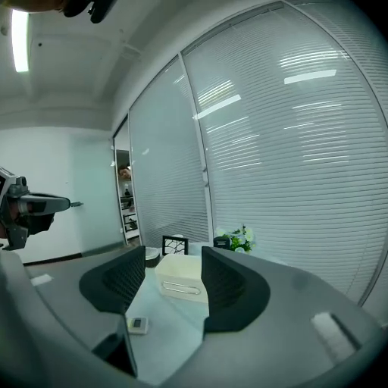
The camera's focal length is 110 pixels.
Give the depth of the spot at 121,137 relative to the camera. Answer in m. ~1.944 m
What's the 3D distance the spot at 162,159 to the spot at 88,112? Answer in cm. ~235.5 cm
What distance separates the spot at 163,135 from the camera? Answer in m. ~0.935 m
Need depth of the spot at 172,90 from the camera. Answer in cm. ~81.1 cm
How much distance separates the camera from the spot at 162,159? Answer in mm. ~979 mm
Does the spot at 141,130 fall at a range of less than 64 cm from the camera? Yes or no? No
